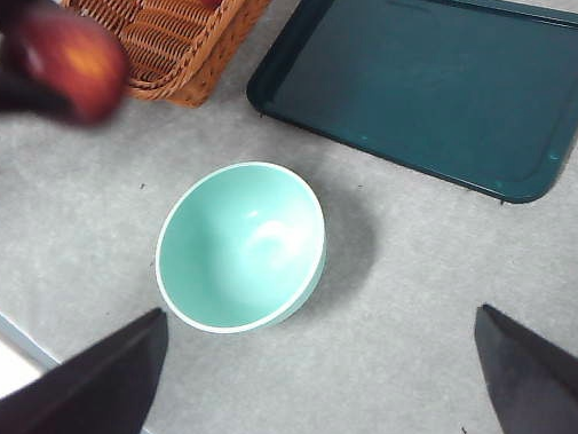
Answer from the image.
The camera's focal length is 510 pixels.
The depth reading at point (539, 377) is 90 mm.
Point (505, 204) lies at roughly 349 mm from the camera.
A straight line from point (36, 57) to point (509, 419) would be 187 mm long.
